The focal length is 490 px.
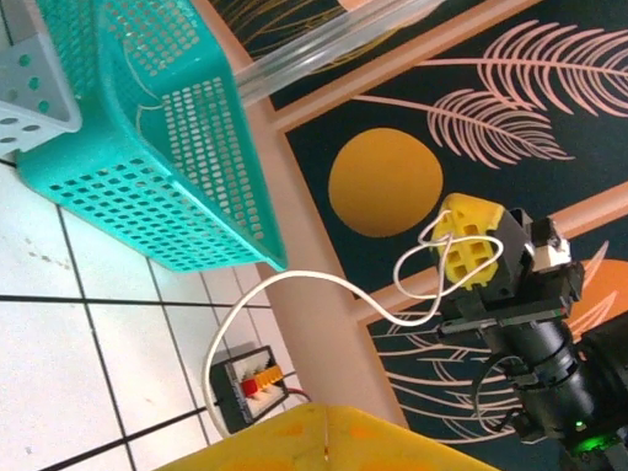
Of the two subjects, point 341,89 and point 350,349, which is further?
point 341,89

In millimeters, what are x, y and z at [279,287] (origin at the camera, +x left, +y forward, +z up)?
(56, 793, -85)

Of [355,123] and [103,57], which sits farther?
[355,123]

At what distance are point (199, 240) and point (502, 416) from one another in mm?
516

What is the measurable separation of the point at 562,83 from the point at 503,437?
20.71 inches

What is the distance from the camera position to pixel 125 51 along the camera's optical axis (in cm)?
57.9

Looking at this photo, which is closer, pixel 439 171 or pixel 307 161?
pixel 439 171

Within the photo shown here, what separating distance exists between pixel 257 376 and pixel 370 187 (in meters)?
0.39

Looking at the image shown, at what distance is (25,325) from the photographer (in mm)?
283

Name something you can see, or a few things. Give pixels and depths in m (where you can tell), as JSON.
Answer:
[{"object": "small black box", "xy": [251, 386], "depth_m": 0.478}, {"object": "white cable", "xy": [296, 276]}]

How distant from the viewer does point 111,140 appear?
0.30 metres

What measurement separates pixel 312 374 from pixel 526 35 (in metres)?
0.62

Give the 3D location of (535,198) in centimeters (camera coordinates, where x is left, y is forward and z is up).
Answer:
(-32.6, 71.6, 5.4)

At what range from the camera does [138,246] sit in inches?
16.57

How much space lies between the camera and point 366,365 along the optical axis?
73.8cm

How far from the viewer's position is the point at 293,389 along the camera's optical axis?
604 millimetres

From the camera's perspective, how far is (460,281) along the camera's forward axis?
1.116ft

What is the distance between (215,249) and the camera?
43.0 cm
